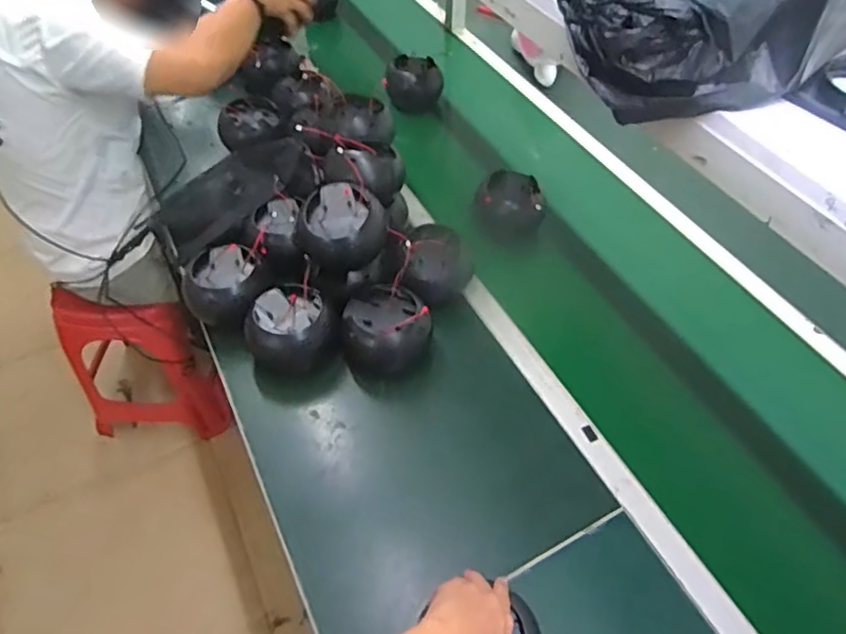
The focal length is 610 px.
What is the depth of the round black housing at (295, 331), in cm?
91.3
